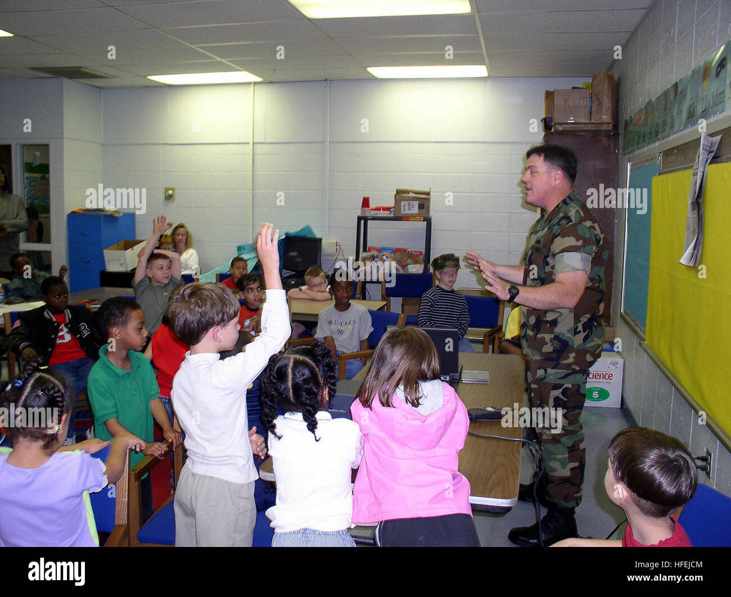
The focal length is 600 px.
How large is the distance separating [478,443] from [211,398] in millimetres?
907

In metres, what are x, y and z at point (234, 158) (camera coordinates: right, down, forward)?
(-1.73, -1.84, 7.91)

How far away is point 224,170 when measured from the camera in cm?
796

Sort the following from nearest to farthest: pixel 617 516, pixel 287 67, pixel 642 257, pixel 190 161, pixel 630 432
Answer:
pixel 630 432, pixel 617 516, pixel 642 257, pixel 287 67, pixel 190 161

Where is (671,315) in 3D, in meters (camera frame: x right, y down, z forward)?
(1.55, 0.09, 3.05)

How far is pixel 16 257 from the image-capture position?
5.44m

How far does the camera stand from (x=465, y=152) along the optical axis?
720cm

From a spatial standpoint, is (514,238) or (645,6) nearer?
(645,6)

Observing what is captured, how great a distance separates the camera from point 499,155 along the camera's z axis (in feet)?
23.3

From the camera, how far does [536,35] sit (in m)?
5.23

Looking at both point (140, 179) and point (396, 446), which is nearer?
point (396, 446)

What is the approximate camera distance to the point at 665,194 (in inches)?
128

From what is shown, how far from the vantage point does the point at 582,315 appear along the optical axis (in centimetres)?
257

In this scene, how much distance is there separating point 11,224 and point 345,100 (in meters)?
4.00

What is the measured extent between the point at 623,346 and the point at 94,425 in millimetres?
3832

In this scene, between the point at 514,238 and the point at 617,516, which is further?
the point at 514,238

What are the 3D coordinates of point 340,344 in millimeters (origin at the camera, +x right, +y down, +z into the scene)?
(-175, 320, 4199)

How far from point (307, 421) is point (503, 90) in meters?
6.27

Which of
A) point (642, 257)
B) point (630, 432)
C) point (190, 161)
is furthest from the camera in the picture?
point (190, 161)

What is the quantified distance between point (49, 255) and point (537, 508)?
7.56 metres

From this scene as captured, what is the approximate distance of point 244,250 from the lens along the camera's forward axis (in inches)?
298

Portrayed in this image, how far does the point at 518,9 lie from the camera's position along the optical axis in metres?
4.56
